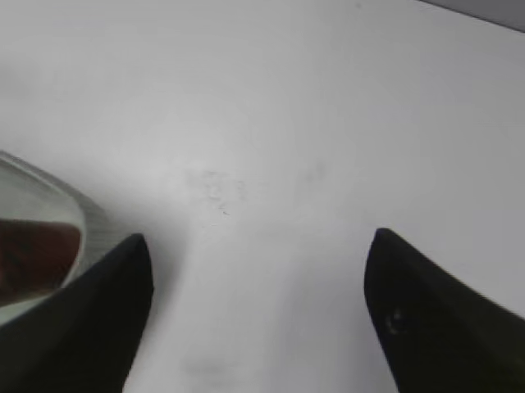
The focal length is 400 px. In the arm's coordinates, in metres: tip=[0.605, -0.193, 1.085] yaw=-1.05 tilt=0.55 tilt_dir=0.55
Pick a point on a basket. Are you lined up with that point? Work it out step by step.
Basket: at (57, 201)
Spot straight below the gripper: (261, 241)
Gap right in the picture ≈ -0.208 m
Gap up in the picture ≈ 0.044 m
Picture right, in the arm's axes = (cos(yaw), sin(yaw)) = (cos(-1.05), sin(-1.05)) = (0.498, -0.867)
Picture up, in the arm's axes = (-sin(yaw), cos(yaw)) = (0.867, 0.498)
Move = gap right · picture right + gap up · picture up = -0.208 · (0.498, -0.867) + 0.044 · (0.867, 0.498) = (-0.065, 0.202) m
Goal = tip + move = (0.605, -0.193) + (-0.065, 0.202) = (0.540, 0.009) m
Length of the move = √((-0.065)² + 0.202²) = 0.212 m
Lined up (within 0.02 m)? 0.212 ≥ 0.02, so no
